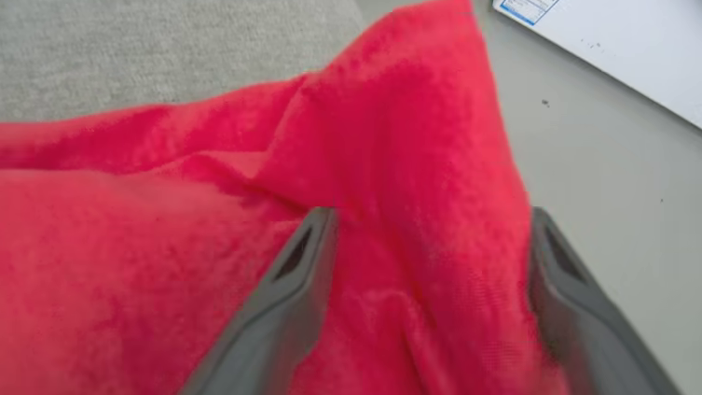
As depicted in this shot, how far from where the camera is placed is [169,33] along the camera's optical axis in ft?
0.513

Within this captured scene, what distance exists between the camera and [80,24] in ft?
0.484

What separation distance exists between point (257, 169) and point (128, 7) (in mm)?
76

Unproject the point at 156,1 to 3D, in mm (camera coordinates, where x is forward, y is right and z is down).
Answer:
(160, -63, -64)

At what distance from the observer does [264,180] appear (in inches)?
4.87

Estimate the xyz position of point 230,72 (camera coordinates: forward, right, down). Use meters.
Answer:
(0.158, -0.039, -0.041)

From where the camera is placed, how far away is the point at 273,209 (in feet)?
0.414

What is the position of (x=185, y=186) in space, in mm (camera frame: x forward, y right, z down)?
(127, -43, -3)

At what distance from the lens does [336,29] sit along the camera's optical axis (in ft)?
0.607

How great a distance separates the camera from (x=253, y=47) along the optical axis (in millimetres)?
165

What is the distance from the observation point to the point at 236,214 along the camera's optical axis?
12.5cm

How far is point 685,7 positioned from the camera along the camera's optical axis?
1.669 feet

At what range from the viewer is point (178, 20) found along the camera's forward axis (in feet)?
0.523
